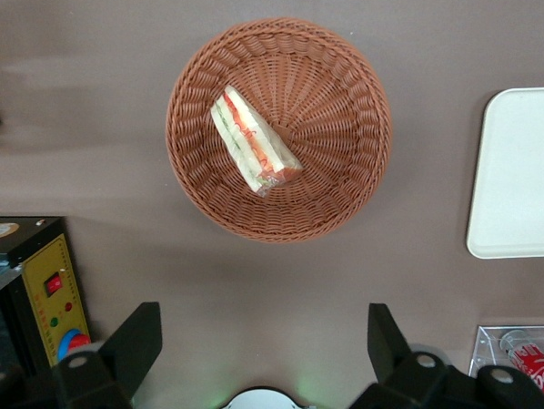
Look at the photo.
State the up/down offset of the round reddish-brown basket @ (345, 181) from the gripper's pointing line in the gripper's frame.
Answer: 0.5 inches up
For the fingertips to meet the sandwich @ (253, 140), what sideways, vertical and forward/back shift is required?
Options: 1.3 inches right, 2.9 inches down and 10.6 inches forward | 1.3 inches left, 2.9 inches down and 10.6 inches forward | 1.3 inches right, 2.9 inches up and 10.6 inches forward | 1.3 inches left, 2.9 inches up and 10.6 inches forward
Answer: 1.3 inches left, 2.9 inches up and 10.6 inches forward
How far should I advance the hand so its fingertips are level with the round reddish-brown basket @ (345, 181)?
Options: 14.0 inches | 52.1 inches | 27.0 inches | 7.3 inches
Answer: 14.0 inches
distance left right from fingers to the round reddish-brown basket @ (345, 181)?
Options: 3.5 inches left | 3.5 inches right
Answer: 3.5 inches right
